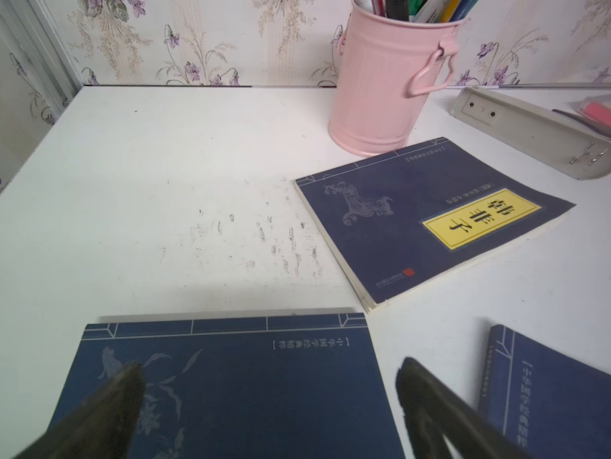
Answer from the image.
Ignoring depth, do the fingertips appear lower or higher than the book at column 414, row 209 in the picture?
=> lower
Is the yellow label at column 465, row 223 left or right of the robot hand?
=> right
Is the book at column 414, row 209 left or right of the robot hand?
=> right
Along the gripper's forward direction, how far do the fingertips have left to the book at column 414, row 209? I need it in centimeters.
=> 14.6 centimeters
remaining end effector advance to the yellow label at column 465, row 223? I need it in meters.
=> 0.128 meters
